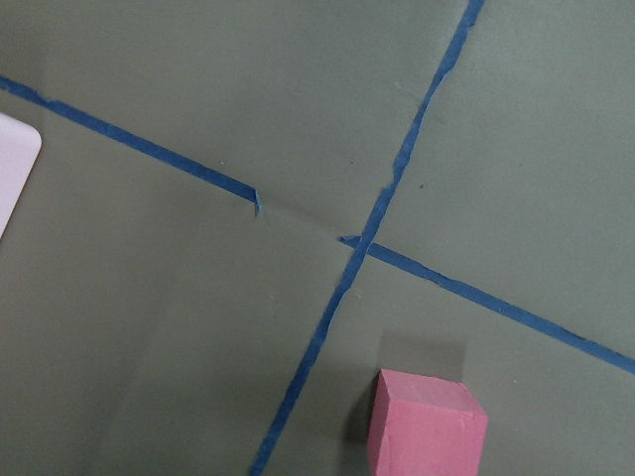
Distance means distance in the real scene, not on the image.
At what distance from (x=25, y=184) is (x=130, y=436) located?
207mm

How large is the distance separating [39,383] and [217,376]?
13.8cm

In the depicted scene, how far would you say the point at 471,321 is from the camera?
340 mm

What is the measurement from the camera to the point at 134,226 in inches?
13.57

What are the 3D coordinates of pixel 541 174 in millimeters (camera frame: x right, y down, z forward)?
(162, -46, 335)

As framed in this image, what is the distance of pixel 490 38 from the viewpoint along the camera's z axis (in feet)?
1.09

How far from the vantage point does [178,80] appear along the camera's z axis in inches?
13.39

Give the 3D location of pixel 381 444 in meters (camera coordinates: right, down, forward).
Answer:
(0.039, 0.130, 0.285)

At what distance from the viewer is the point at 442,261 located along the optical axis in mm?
339

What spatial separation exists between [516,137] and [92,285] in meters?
0.33

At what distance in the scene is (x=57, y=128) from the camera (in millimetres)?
343

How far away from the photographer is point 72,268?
347mm

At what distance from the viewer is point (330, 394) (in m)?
0.34

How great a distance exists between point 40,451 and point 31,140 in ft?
0.78

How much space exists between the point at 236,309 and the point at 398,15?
9.74 inches

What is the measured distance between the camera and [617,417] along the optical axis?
33.9 centimetres

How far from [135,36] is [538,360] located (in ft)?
1.26

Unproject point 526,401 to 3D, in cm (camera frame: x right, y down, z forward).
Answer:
(15.4, 12.2, 34.0)
